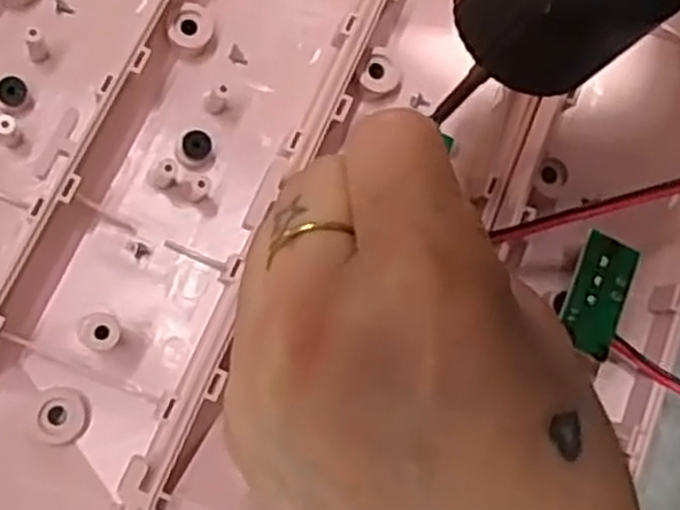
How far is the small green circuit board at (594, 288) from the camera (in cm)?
20.8
